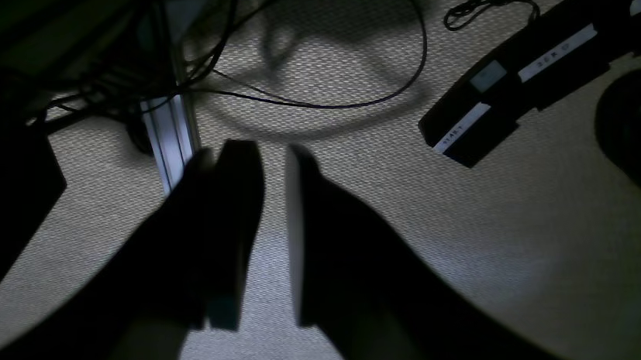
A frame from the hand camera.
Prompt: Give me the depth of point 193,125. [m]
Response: about 0.640 m

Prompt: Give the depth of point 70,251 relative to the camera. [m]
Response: about 0.785 m

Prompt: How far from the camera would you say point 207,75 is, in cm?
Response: about 60.1 cm

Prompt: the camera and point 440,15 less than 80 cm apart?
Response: yes

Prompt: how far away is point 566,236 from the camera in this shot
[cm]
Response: about 80.9 cm

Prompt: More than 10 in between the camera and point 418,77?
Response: yes

